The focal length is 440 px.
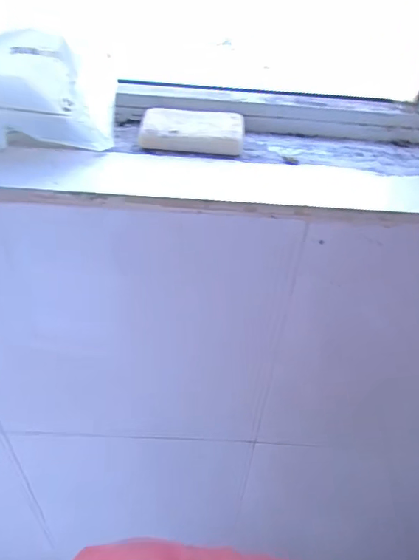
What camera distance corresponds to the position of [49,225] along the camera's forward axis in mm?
1265

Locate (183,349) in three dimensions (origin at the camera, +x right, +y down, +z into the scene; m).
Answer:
(-0.086, 0.226, 1.444)

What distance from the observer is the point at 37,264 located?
4.131ft

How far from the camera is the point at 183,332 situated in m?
1.435

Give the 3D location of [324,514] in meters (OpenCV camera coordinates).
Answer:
(0.297, 0.602, 1.131)

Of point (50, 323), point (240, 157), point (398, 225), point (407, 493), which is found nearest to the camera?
point (398, 225)

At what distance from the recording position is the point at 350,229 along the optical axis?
326 millimetres

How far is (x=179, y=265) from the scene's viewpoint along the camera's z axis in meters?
1.425

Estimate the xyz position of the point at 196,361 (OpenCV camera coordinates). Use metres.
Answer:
(-0.042, 0.266, 1.433)

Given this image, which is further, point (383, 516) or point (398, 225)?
point (383, 516)

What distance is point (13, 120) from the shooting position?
0.362 metres

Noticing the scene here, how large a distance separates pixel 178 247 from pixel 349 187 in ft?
3.564

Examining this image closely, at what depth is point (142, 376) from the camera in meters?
1.424

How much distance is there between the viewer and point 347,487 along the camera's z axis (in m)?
1.116

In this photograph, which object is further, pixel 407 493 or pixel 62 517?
pixel 62 517

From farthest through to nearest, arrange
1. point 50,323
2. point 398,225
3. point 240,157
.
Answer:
point 50,323, point 240,157, point 398,225

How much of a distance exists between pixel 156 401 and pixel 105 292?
386mm

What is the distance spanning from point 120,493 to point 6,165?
4.238ft

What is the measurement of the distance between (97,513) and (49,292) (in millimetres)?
710

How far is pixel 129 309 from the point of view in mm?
1420

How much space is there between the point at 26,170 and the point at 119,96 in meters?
0.115

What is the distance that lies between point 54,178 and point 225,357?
1.122 m

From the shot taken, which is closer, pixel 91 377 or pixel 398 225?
pixel 398 225
